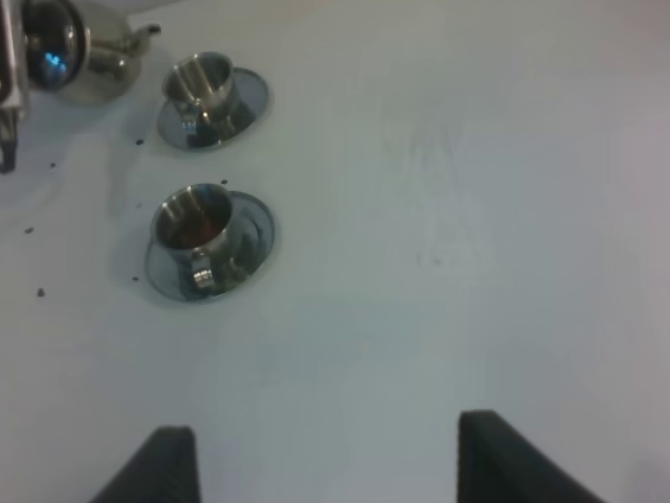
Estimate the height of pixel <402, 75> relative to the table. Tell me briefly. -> Its height is 0 mm.
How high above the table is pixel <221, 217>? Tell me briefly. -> Its height is 41 mm.
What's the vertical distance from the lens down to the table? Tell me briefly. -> The camera is at 364 mm.
